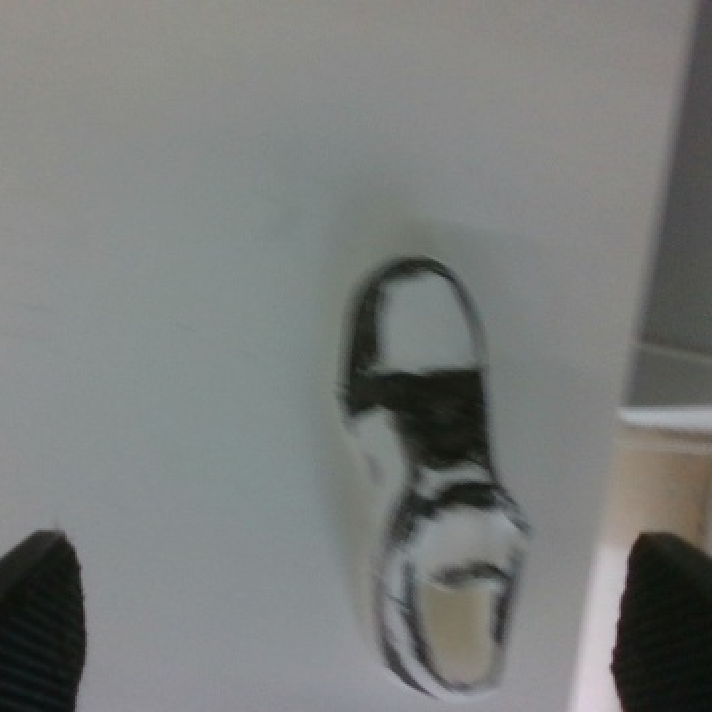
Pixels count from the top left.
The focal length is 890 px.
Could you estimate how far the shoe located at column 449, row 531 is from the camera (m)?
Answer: approx. 0.287 meters
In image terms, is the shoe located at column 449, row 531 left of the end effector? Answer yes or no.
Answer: no
